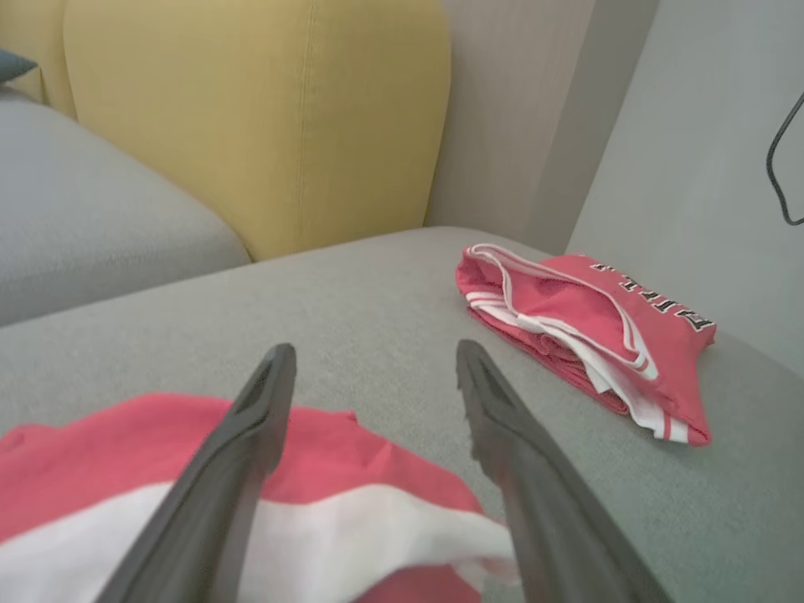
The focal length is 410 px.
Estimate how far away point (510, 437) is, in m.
0.076
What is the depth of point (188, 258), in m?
0.516
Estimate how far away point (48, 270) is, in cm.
41.7
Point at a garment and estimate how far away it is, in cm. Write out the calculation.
Position in the image: (613, 336)
Edge pixels: (464, 251), (699, 388)
Apparent size = √((699 - 464)² + (388 - 251)²) = 272 px
Real size ≈ 19.2 cm
Depth = focal length · real size / apparent size = 410 · 19.2 / 272 = 28.9 cm
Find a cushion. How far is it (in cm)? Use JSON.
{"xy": [729, 512], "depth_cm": 22.6}
